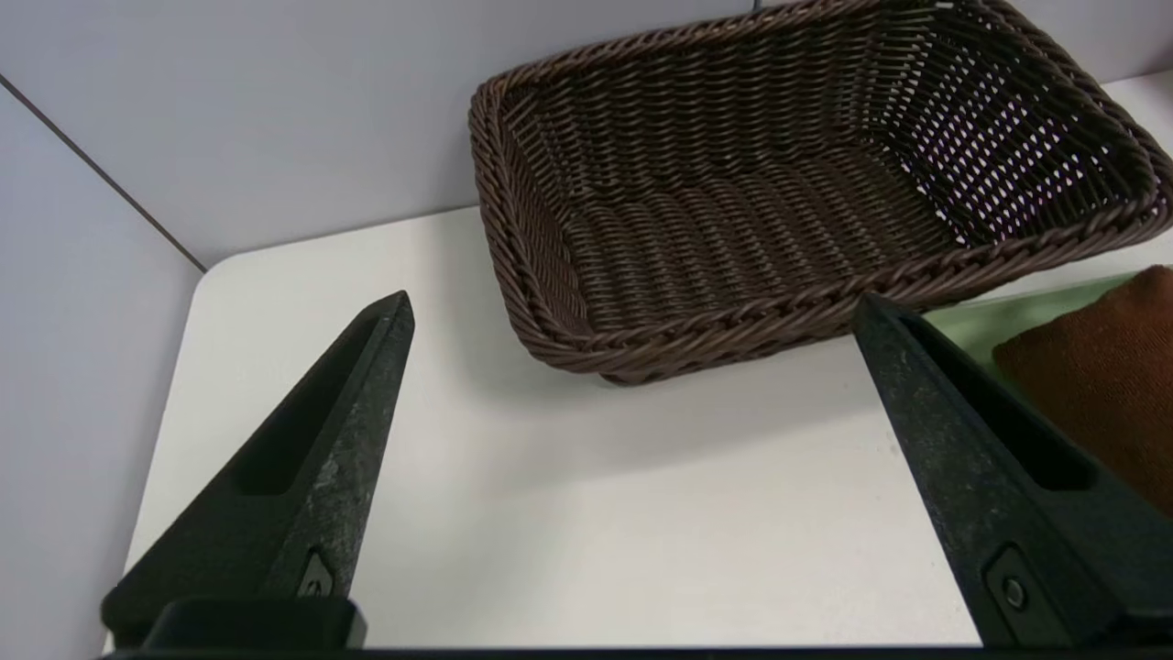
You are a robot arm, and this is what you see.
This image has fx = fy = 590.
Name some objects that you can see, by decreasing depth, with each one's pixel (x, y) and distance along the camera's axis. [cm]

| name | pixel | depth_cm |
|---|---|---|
| brown wicker basket | [655, 204] | 39.1 |
| green tray | [977, 328] | 32.1 |
| brown cloth | [1101, 372] | 25.6 |

